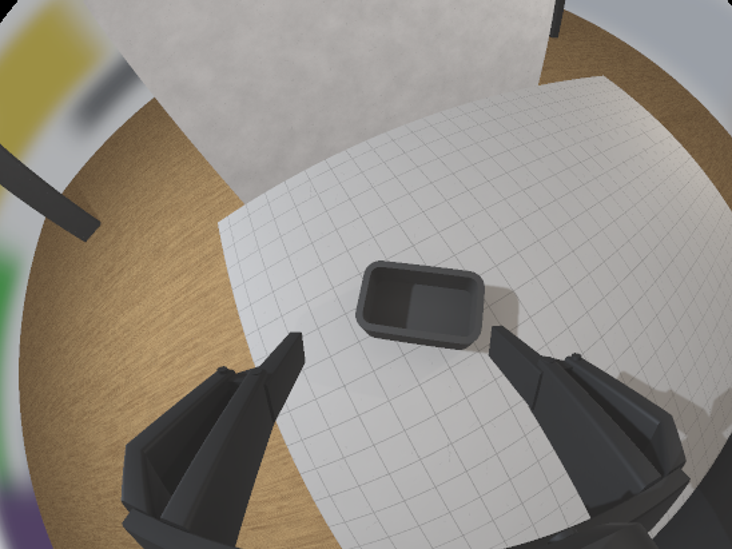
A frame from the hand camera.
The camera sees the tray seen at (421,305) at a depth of 31.2 centimeters.
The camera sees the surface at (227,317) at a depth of 108.9 centimeters.
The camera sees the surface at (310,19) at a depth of 37.6 centimeters.
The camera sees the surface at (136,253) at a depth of 140.7 centimeters.
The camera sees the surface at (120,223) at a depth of 160.3 centimeters.
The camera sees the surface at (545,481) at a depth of 20.8 centimeters.
